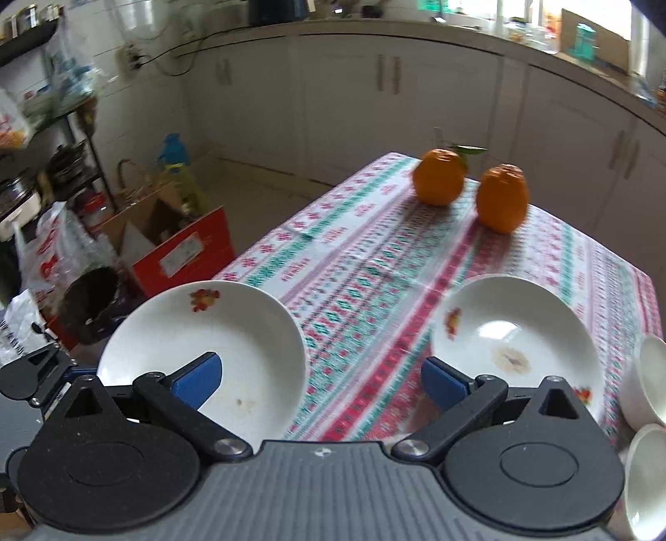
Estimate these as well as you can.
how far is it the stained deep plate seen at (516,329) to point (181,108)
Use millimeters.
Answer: Approx. 1885 mm.
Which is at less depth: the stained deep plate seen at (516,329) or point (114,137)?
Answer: The stained deep plate seen at (516,329).
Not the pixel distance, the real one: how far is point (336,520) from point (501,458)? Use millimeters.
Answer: Approx. 36 mm.
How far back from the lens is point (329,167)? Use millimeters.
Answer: Approx. 1282 mm.
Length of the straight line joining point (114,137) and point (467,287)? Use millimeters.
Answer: Approx. 1714 mm.
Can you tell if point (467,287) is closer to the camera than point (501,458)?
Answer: No.
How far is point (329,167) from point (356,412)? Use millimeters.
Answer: Approx. 1224 mm.
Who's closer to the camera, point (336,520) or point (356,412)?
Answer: Point (336,520).
